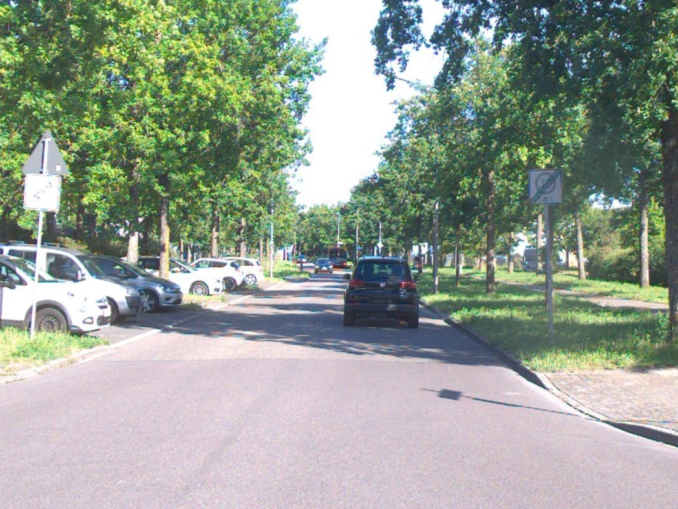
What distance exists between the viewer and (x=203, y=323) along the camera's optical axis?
27.2 m

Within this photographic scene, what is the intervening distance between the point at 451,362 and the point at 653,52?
5.82 m

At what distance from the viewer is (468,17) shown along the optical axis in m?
18.9

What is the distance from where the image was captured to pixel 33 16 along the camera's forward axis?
67.0 ft

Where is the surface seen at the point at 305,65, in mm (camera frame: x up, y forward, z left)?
(5627, 32780, 1030)

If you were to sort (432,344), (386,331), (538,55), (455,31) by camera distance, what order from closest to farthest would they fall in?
(538,55)
(455,31)
(432,344)
(386,331)

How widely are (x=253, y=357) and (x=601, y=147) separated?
6.56 meters

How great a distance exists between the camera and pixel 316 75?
3313 cm

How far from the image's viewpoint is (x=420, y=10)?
18.9m

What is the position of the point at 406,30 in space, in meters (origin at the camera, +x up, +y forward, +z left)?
(3.88, 18.98, -1.23)

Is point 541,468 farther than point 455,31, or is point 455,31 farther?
point 455,31

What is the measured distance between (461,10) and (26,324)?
9.94 meters

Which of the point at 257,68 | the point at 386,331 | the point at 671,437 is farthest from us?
the point at 257,68

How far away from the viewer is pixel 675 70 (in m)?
13.3

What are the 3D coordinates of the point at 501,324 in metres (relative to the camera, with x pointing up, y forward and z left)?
(-1.52, 23.58, -3.69)

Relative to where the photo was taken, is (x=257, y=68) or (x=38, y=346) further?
(x=257, y=68)

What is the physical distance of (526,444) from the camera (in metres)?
9.28

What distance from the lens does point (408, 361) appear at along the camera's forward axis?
55.9ft

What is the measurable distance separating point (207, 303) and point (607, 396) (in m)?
26.4

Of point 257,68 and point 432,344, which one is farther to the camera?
point 257,68

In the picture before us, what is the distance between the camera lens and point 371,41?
61.3 feet

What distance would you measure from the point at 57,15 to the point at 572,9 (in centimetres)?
987

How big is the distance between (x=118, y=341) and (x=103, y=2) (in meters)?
6.27
